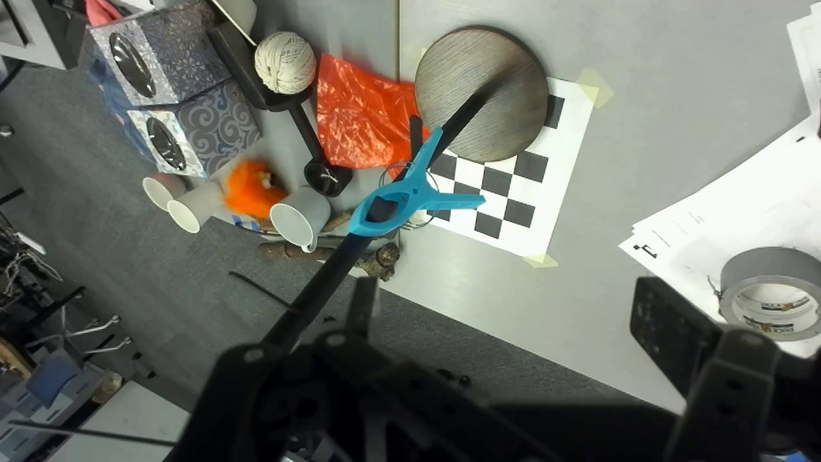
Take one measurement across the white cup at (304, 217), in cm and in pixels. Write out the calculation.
Physical size ≈ 8.2 cm
Edges: (280, 201), (321, 228)
Apparent size = √((321 - 280)² + (228 - 201)²) = 49 px
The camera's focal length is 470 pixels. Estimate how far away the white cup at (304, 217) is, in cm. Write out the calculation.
Depth = focal length × physical size / apparent size = 470 × 8.2 / 49 = 78.7 cm
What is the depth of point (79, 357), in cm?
466.1
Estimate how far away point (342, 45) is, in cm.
63.8
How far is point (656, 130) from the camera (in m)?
0.523
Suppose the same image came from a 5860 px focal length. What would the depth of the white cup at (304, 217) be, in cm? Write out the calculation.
Depth = focal length × physical size / apparent size = 5860 × 8.2 / 49 = 980.7 cm
